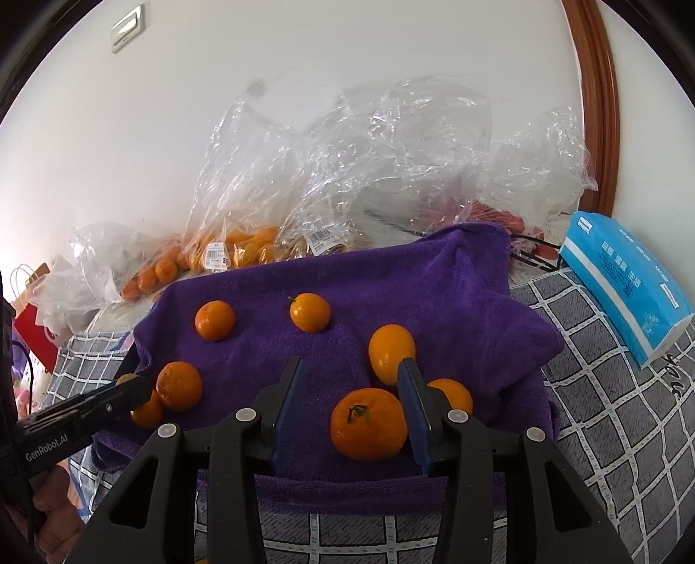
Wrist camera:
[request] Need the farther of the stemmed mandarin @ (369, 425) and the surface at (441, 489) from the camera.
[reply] stemmed mandarin @ (369, 425)
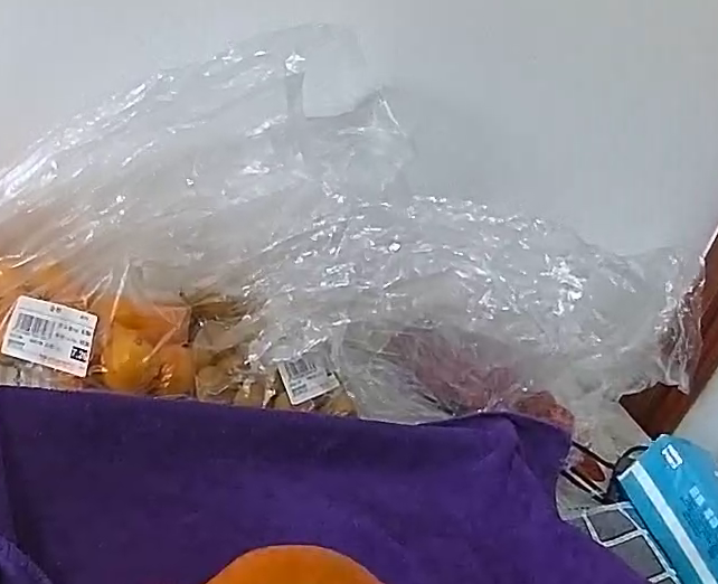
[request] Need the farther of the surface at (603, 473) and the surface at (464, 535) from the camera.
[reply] surface at (603, 473)
